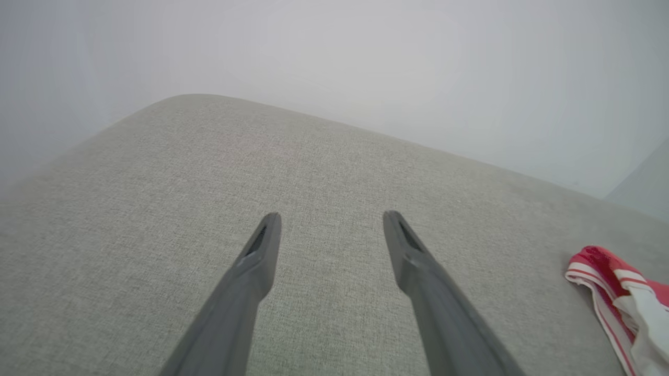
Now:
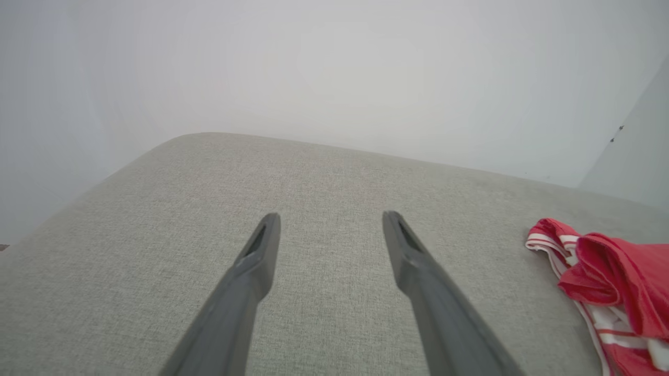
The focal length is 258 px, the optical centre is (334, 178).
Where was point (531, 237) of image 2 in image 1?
[572, 266]
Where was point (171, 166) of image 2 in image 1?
[159, 134]
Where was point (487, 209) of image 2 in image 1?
[526, 225]
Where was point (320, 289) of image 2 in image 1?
[327, 321]
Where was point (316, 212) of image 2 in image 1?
[327, 212]
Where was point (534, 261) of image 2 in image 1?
[580, 299]
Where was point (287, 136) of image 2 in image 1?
[297, 107]
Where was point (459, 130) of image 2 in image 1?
[490, 120]
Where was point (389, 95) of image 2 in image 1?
[418, 71]
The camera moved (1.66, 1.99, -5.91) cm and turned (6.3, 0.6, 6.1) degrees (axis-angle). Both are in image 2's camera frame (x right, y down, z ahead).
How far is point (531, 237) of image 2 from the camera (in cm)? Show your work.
Match in image 1: (572, 266)
Lens distortion: too large to triangulate
Depth by eye ≈ 29.4 cm
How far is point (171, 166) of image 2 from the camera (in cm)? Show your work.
Match in image 1: (159, 134)
Lens distortion: small
With the camera's turn undone = (159, 134) rotated by (-6.3, -0.6, -6.1) degrees = (154, 181)
Disparity in x = 154 − 171 = -17 px
Pixels from centre = 154 − 334 = -180 px
Depth = (focal length × move right − pixels from centre × move ahead) ÷ disparity = (258 × 1.66 − (-180) × (-5.91)) ÷ (-17) = (428.28 − 1063.8) ÷ (-17) = -635.52 ÷ (-17) = 37.4 cm
